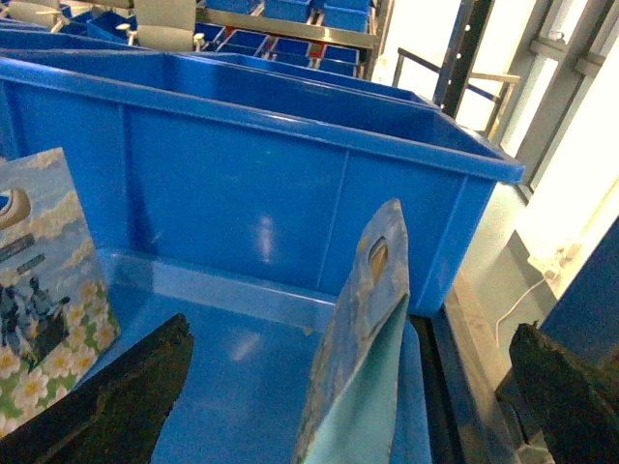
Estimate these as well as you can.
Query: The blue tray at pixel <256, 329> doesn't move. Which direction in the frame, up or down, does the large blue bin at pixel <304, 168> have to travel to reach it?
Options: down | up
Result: down
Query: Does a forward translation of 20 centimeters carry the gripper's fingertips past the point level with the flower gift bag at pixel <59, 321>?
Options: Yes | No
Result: Yes
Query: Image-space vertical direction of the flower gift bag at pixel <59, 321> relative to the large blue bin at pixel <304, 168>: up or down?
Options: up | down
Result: down
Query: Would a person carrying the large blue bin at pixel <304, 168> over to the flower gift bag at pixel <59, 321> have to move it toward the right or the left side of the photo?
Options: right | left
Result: left
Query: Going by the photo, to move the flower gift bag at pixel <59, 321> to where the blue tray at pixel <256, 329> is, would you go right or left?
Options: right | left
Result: right
